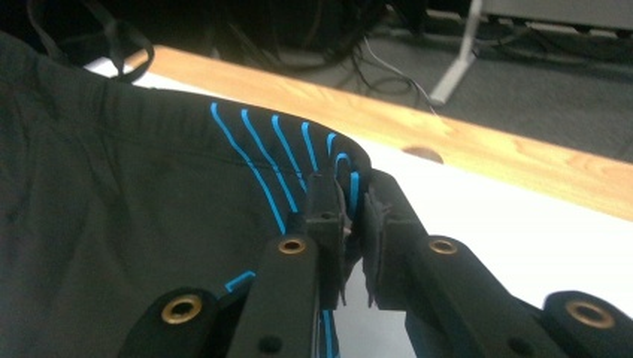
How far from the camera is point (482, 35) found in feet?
5.07

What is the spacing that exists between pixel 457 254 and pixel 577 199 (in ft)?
0.99

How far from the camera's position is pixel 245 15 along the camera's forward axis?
1389mm

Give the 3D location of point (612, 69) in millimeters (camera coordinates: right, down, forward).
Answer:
(1232, -457, 1333)

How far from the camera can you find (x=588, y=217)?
0.849 ft

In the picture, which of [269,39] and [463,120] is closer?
[463,120]

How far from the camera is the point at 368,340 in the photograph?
21.4 centimetres

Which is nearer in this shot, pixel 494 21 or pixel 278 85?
pixel 278 85

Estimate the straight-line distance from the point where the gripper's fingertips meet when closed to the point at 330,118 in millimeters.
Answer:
311

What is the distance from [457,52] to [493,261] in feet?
5.19

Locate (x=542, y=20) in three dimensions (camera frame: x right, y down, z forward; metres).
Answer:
(0.862, -0.606, 1.218)

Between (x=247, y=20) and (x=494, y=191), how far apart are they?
1.40 metres

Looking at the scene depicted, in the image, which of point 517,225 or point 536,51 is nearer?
point 517,225

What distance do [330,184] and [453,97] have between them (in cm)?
140.5

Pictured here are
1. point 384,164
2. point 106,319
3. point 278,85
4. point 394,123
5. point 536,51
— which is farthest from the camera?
point 536,51

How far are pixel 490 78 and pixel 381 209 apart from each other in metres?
1.57

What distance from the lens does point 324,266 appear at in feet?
0.26

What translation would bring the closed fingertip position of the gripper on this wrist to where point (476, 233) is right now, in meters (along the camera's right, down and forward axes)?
(0.122, 0.035, 0.148)

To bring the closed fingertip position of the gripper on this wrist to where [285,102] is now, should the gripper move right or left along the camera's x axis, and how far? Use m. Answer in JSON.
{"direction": "left", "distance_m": 0.049}

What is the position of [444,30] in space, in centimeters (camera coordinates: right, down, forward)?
(67.2, -77.8, 167.8)

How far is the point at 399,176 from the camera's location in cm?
30.9

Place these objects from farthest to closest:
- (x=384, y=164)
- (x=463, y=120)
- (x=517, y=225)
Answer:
(x=463, y=120) → (x=384, y=164) → (x=517, y=225)

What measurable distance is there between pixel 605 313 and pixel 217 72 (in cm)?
54.8

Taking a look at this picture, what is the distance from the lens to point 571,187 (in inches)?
11.85

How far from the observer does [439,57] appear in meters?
1.56

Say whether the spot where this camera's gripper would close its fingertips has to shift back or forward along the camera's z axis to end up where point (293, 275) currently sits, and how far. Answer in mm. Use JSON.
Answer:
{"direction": "back", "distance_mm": 47}

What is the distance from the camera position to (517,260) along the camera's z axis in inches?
9.52
